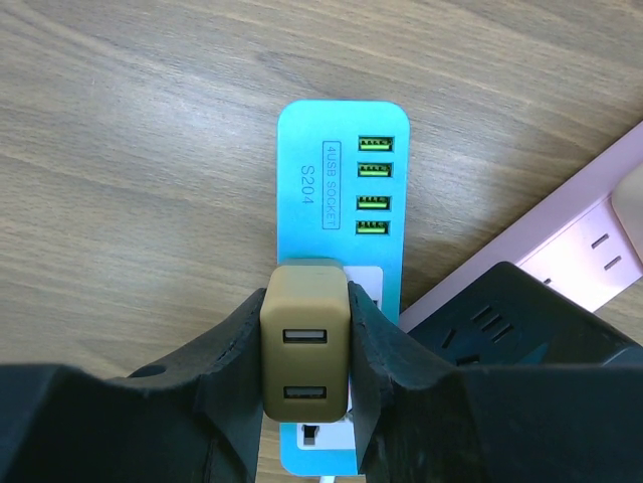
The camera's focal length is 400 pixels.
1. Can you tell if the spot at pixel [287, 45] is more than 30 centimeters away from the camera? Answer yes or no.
No.
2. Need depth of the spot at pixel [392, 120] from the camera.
14.4 centimeters.
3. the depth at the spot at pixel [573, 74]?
17.3 centimeters.
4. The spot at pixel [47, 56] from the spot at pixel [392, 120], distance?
14.4 centimeters.
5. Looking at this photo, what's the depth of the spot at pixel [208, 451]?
7.2 centimeters.
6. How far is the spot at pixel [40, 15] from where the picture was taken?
15.9 centimeters.
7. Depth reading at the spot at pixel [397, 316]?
16.0 centimeters.
